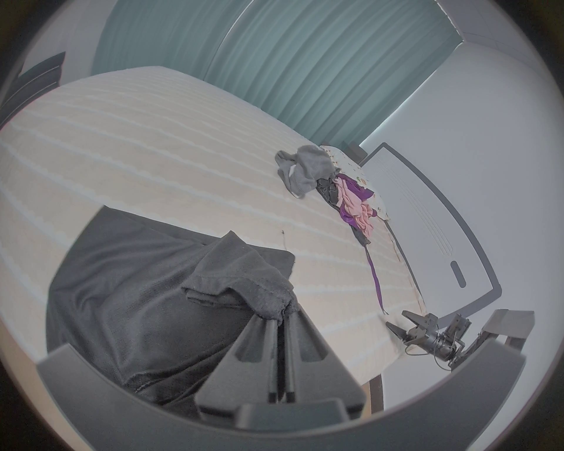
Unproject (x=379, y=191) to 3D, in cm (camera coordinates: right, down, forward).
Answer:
(78.8, -27.7, 107.8)

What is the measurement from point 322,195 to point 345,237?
0.598 feet

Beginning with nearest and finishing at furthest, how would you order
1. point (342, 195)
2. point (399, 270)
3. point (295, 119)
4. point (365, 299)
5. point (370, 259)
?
point (365, 299) → point (370, 259) → point (342, 195) → point (399, 270) → point (295, 119)

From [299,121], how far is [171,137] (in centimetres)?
139.2

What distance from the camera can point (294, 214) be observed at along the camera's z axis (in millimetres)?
375

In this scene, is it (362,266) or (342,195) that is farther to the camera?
(342,195)

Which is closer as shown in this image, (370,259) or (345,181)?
(370,259)

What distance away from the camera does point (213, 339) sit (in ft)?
0.417

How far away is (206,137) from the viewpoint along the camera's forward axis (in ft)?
1.158

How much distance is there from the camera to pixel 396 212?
91.9 centimetres

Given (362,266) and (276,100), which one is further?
(276,100)

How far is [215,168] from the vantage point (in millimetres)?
302

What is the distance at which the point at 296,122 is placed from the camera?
1319mm

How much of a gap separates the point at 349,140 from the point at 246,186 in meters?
1.696

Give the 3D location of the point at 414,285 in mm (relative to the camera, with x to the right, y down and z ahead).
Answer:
(750, 334, 654)

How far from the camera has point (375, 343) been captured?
0.271 metres

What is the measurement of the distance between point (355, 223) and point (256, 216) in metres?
0.434

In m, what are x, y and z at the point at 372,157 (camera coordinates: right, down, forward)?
(0.858, -0.656, 1.238)

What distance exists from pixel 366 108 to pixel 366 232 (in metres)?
1.449

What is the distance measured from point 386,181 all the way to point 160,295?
1.409 meters

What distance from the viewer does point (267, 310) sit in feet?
0.248

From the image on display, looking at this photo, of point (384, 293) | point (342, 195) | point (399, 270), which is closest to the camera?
point (384, 293)

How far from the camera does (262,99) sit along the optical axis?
1.135 m
